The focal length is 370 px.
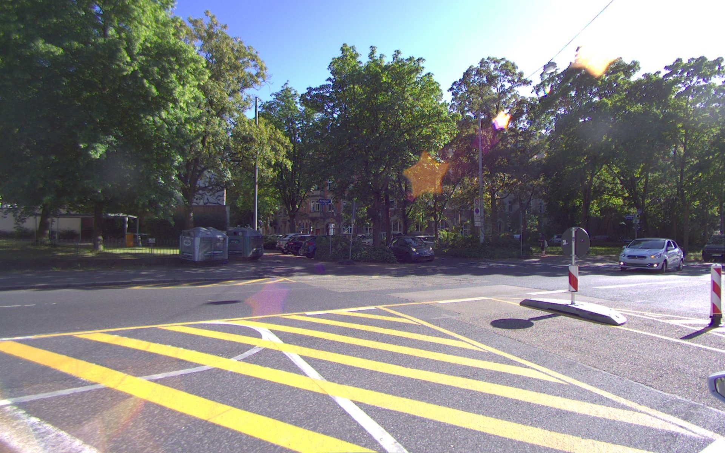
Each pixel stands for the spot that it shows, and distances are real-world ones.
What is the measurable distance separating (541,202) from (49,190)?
58.8 meters

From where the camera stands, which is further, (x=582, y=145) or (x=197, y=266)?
(x=582, y=145)

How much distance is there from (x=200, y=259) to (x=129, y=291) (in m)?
6.39

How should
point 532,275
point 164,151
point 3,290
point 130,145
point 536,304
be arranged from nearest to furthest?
point 536,304 → point 3,290 → point 532,275 → point 130,145 → point 164,151

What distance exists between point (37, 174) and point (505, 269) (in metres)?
18.7

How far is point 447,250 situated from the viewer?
28.0 metres

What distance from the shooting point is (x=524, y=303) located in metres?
7.65

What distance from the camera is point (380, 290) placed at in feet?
31.1

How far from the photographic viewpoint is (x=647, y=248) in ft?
53.2

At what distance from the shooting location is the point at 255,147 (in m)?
20.7

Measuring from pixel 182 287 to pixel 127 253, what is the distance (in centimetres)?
884

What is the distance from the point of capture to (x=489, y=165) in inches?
1097

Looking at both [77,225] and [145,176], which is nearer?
[145,176]

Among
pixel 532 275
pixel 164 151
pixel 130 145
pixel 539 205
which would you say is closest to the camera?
pixel 532 275

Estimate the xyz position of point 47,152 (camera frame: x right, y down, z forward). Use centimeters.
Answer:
(-1388, -323, 1625)

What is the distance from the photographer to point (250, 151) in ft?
67.4

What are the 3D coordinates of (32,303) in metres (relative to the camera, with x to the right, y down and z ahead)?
(-6.87, 1.48, 7.67)

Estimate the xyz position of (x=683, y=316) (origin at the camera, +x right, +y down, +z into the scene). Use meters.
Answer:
(5.81, 1.52, 6.78)

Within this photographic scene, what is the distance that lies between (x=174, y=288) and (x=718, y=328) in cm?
1170

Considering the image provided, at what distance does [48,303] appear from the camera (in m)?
7.66

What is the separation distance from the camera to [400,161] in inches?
757

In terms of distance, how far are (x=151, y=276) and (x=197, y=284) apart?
2.31 meters

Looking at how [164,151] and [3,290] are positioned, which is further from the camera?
[164,151]
